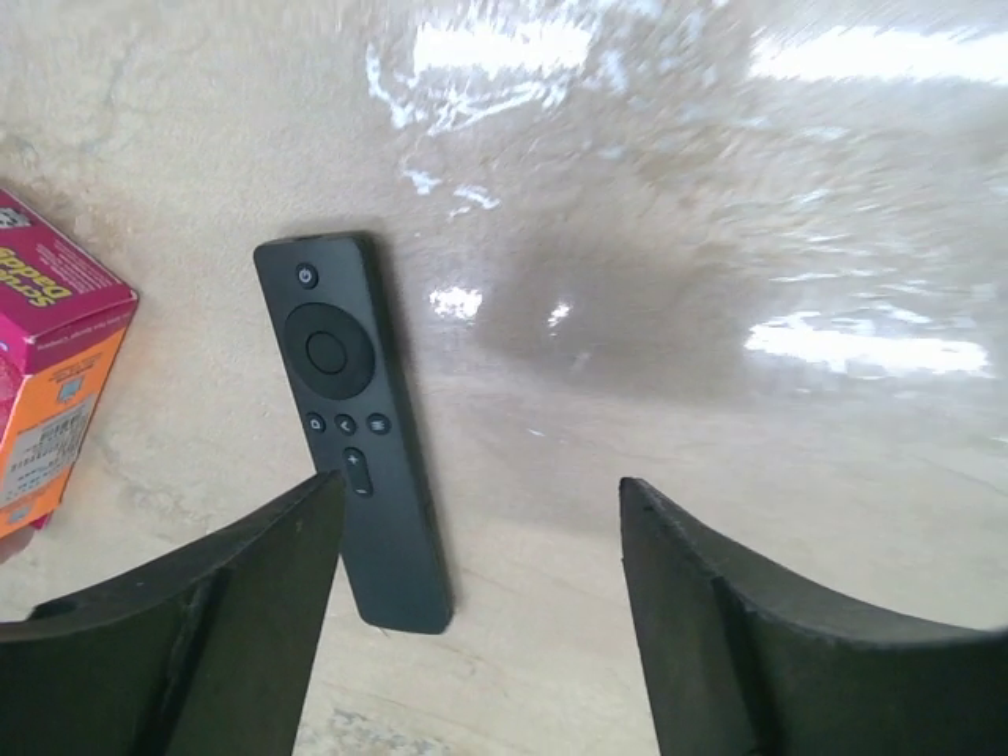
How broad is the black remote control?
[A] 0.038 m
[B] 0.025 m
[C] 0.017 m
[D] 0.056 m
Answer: [A]
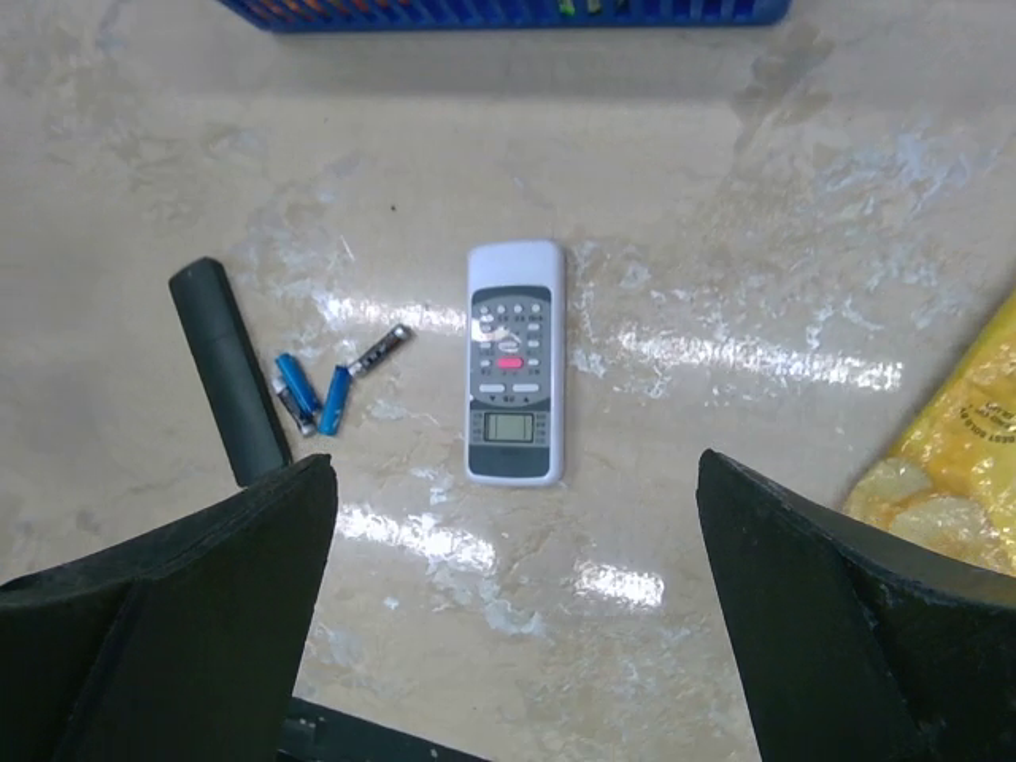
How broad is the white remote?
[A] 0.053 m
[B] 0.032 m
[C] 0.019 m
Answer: [A]
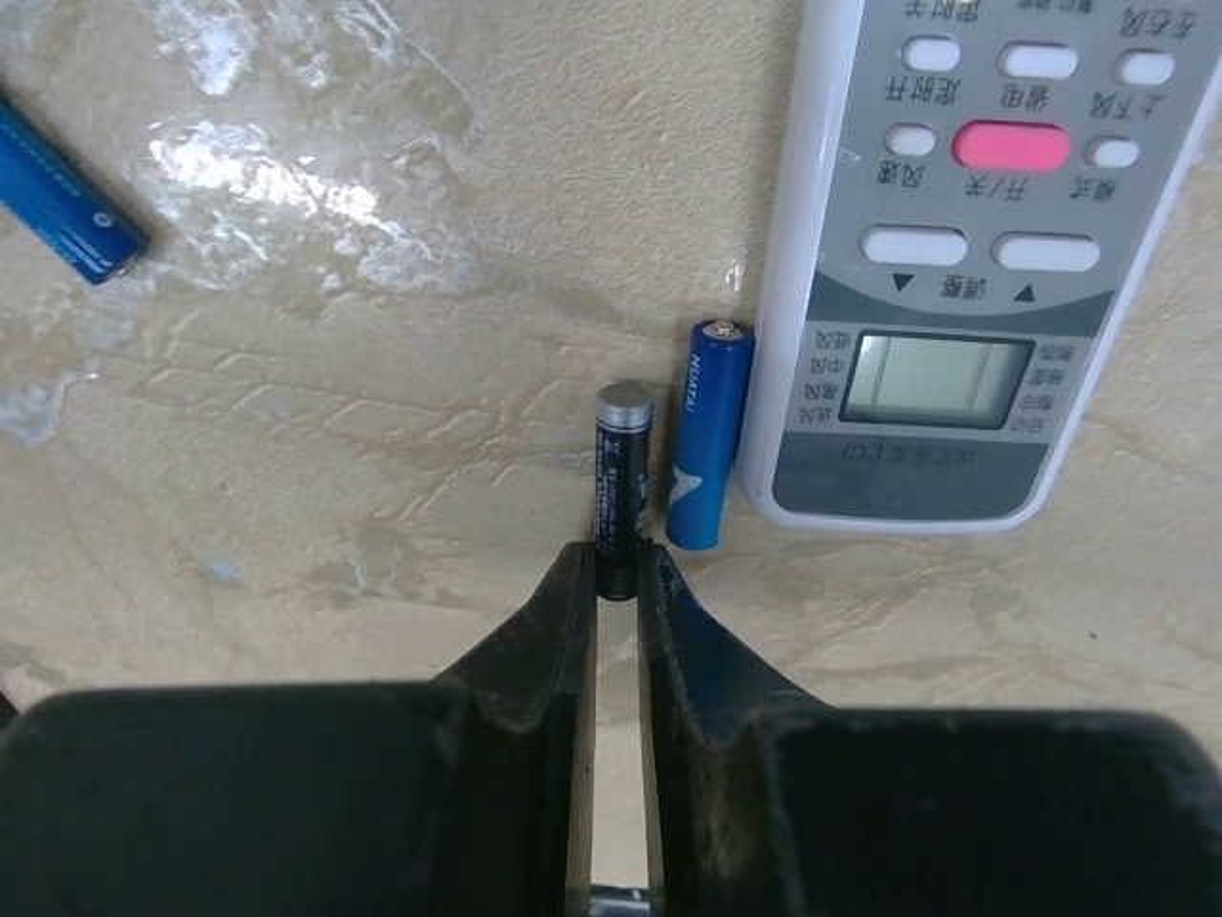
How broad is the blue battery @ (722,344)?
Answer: 0.011 m
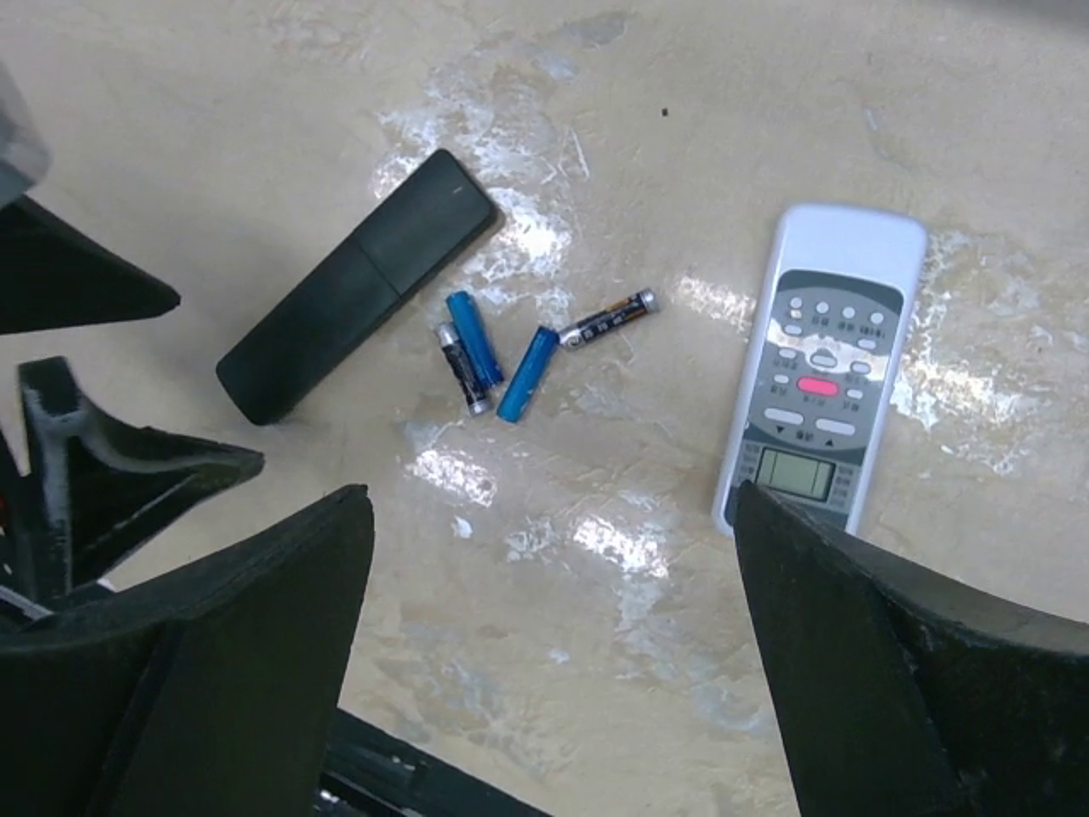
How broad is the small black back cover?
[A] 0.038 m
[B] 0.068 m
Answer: [A]
